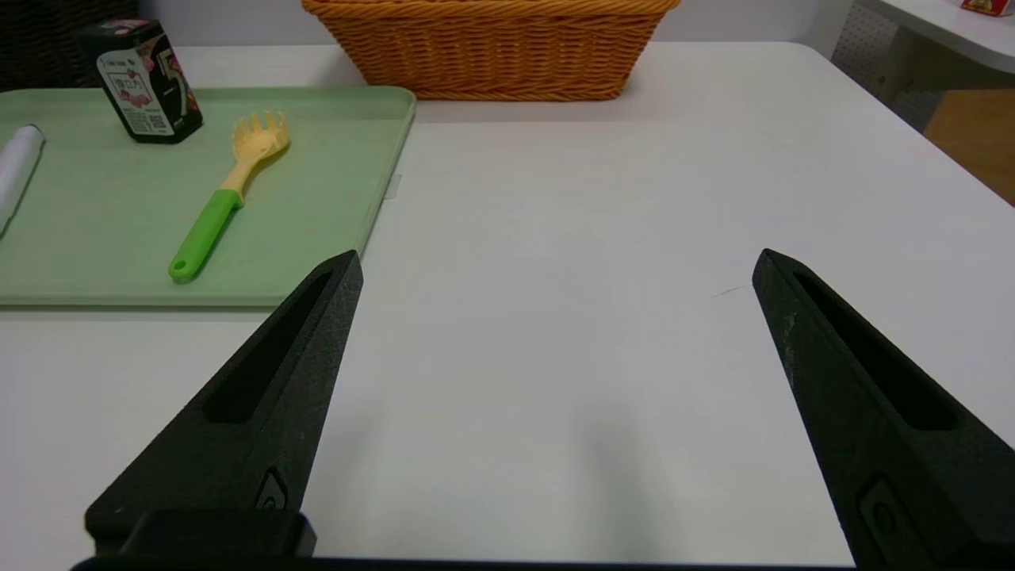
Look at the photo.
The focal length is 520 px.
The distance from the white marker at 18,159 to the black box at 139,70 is 105 mm.
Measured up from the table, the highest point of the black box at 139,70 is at 81 mm.
